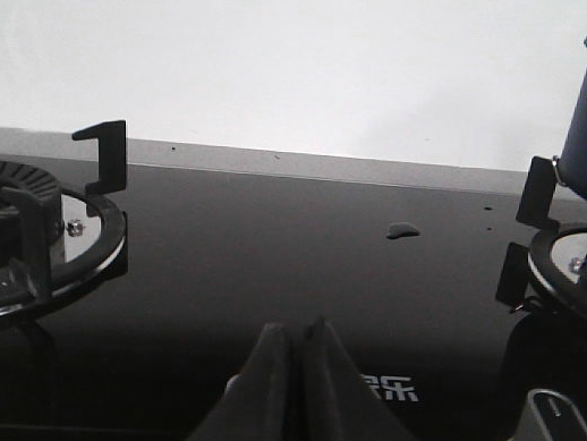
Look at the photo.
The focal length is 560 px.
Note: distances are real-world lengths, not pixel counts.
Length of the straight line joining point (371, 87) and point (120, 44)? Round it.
~0.24 meters.
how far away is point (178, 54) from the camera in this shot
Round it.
~0.52 meters.
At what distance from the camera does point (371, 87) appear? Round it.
~0.54 meters.
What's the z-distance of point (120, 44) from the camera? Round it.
~0.51 meters.
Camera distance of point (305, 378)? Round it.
~0.10 meters.
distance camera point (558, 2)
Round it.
~0.52 meters.
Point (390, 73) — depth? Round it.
~0.54 meters.
